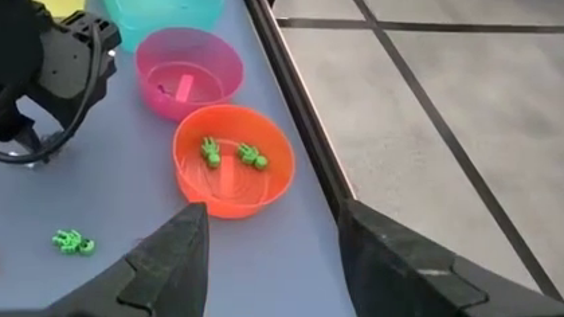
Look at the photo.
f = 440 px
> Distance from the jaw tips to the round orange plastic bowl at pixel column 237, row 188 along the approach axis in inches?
~12.0 inches
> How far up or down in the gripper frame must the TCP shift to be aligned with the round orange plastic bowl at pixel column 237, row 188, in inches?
down: 5.2 inches
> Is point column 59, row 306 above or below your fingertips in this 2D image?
below
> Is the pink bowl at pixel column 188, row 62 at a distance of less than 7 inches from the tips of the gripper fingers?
no
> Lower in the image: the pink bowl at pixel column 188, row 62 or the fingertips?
the fingertips
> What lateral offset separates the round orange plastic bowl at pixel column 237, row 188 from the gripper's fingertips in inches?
left: 0.2 inches
